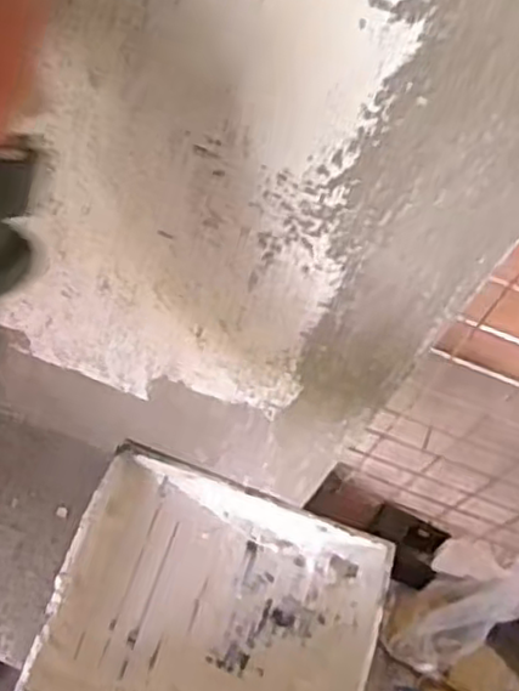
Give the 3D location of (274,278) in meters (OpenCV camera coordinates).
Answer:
(0.008, -0.044, 0.541)

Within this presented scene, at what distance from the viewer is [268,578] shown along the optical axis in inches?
36.29

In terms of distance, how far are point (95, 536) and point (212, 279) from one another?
0.409 meters

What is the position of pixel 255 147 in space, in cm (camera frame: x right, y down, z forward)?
(-0.3, -10.9, 44.8)

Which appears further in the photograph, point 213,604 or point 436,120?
point 213,604

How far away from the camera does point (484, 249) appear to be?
454 mm

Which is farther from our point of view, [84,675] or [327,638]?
[327,638]

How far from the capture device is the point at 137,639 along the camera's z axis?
33.30 inches

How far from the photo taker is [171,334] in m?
0.655

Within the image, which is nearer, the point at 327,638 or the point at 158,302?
the point at 158,302

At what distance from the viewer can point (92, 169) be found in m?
0.516

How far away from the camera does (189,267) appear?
567 millimetres

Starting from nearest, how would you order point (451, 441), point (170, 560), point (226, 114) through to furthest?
point (226, 114), point (170, 560), point (451, 441)

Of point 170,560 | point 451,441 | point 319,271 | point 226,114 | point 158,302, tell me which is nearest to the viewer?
point 226,114

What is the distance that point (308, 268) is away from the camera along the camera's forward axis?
0.522 m

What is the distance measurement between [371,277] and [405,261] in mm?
30

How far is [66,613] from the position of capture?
81.2cm

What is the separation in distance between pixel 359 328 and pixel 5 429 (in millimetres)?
542

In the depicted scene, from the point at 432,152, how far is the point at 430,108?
0.091 ft

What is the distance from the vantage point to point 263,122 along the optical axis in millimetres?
431

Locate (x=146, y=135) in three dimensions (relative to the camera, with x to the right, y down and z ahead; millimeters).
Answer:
(-68, -125, 471)

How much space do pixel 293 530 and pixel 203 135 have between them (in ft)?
1.972

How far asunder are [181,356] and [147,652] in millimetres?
363
